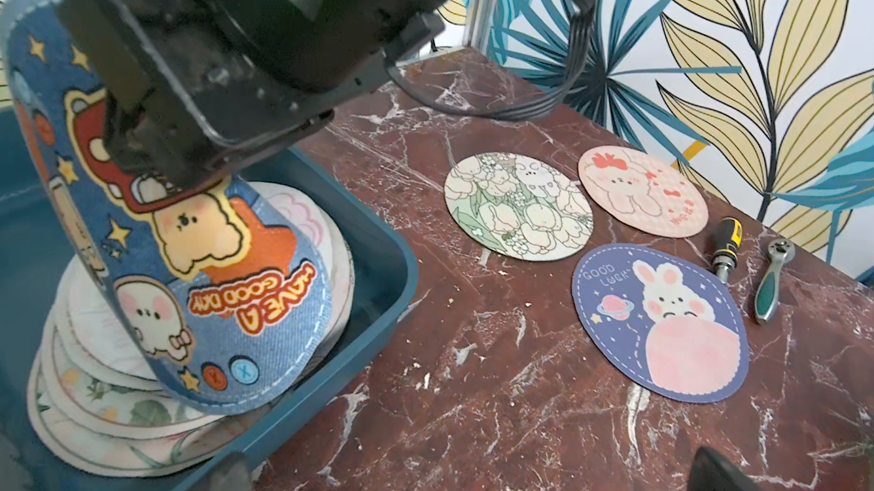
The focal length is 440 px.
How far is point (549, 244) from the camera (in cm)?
48.4
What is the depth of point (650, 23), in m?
0.660
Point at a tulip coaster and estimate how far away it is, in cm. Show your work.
Position in the image: (515, 204)
Endpoints: (444, 185), (591, 227)
Size in the image = √((591 − 444)² + (227 − 185)²) = 153 px
Real size ≈ 18.0 cm
Distance = focal length × real size / size in the image = 440 × 18.0 / 153 = 51.8 cm
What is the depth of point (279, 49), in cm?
12.0
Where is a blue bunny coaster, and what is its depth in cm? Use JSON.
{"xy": [214, 280], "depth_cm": 18.9}
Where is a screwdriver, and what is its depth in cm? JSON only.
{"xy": [729, 233], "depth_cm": 52.9}
